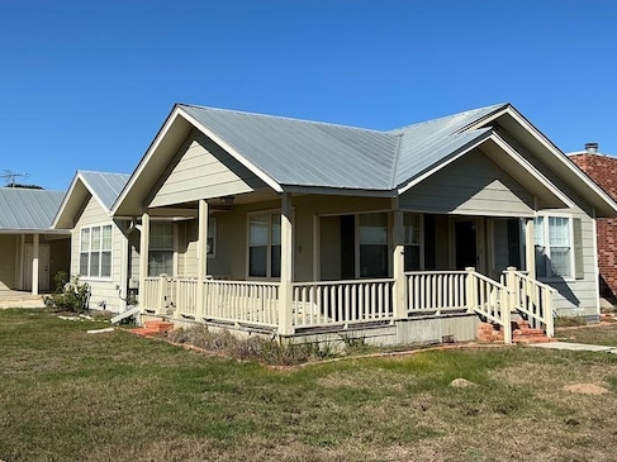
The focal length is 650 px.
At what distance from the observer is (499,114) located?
15.5 m

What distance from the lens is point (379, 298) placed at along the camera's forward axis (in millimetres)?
12171

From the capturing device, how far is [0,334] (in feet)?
47.7

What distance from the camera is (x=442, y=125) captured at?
52.1 feet

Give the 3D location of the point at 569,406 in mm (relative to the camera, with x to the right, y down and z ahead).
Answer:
(3025, 2040, 7599)

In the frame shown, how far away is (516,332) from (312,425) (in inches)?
308

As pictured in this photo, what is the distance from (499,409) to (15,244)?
27255 millimetres

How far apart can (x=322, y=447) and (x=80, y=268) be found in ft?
59.9

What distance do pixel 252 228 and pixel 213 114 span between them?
337cm

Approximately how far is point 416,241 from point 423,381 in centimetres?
632

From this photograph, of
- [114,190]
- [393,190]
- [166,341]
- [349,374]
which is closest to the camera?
[349,374]

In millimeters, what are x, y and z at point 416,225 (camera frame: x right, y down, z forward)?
(2490, -120, 14986)

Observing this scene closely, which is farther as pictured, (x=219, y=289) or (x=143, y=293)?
(x=143, y=293)

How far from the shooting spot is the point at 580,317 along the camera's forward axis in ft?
58.2

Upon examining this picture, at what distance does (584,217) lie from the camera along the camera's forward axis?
18426mm

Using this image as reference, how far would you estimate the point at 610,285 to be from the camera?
68.5ft

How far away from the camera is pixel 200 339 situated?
12.6 m

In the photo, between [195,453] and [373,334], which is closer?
[195,453]

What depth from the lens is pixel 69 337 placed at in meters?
14.2

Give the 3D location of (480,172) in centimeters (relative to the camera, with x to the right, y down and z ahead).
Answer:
(365, -124, 1373)

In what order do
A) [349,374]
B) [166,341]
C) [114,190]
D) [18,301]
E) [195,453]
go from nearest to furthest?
[195,453]
[349,374]
[166,341]
[114,190]
[18,301]

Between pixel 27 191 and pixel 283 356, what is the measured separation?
75.9ft

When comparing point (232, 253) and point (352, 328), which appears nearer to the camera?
point (352, 328)
